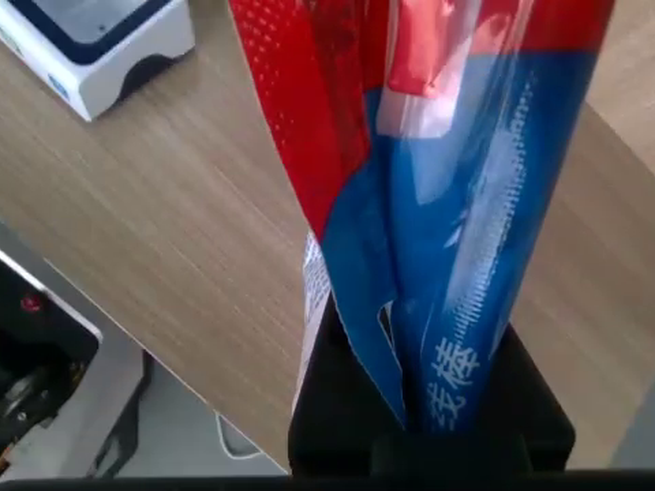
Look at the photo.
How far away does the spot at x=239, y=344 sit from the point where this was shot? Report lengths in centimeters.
That's 35.5 cm.

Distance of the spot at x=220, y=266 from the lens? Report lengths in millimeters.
It's 363 mm away.

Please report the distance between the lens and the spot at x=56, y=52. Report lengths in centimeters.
Maybe 30.9 cm.

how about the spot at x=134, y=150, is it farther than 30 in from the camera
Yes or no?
no

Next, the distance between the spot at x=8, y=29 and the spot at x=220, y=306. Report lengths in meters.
Roughly 0.241 m.

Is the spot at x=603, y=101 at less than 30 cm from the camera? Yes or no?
no

